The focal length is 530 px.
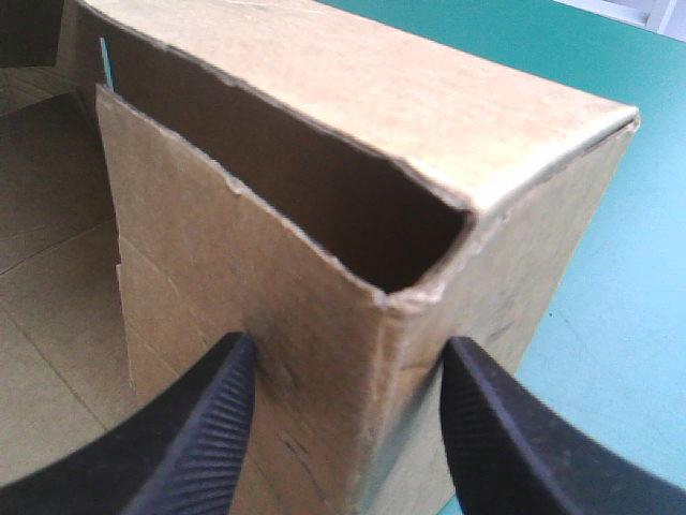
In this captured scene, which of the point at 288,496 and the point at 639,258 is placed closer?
the point at 288,496

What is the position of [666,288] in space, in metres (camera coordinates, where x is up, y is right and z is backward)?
(-0.032, 0.189, -0.311)

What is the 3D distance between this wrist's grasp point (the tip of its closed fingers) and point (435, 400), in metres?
0.024

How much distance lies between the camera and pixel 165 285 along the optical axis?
16.0 cm

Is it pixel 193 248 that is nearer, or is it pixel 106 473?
pixel 106 473

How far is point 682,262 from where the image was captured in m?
0.323

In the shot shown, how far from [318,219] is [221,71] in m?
0.038

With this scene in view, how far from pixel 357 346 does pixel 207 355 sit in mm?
31

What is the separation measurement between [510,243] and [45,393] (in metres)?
0.267

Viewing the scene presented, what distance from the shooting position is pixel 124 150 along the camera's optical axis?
5.75 inches

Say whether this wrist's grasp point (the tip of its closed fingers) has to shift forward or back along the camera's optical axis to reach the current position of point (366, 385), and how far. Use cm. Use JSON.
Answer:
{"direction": "back", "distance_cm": 2.5}

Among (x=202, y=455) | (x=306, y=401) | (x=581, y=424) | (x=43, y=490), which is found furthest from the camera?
(x=581, y=424)

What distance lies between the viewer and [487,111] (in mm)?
119

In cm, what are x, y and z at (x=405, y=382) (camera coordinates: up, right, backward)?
(-2.9, 1.2, -10.2)

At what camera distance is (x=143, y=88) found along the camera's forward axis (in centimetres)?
13.1

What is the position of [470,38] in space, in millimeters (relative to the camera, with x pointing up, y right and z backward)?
(185, 122, -506)

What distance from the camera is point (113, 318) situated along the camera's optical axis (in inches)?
12.20

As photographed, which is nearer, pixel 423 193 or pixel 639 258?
pixel 423 193

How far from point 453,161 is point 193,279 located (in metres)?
0.081

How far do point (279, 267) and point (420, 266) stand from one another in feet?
0.101

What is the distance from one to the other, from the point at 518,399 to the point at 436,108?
61 mm

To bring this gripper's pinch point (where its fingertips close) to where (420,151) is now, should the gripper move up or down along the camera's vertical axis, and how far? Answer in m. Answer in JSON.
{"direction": "up", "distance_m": 0.046}

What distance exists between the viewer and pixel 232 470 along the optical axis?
0.104 metres

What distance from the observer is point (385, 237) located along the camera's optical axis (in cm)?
9.2

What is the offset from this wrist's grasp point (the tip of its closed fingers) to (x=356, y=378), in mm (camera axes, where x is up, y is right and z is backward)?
(5, 1, 24)

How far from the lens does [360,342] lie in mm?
93

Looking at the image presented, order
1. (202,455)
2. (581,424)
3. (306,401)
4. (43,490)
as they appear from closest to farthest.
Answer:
(43,490) < (202,455) < (306,401) < (581,424)
